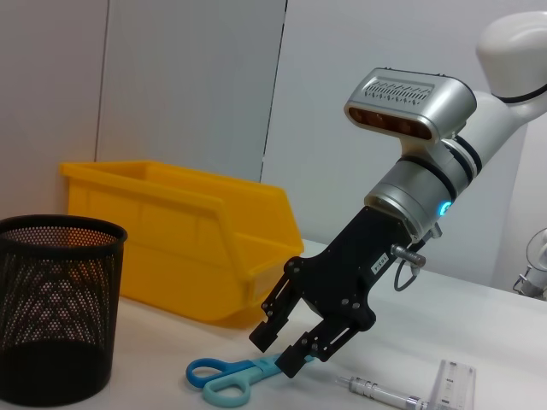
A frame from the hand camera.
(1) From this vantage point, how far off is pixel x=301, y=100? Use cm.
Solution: About 88.3 cm.
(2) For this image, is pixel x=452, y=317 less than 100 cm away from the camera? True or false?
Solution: true
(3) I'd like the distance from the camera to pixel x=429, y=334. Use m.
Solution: 0.539 m or so.
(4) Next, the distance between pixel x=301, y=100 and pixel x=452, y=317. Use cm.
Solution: The distance is about 44.6 cm.
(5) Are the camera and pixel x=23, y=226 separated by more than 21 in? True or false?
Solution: false
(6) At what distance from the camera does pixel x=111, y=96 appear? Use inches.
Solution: 22.1 in from the camera.
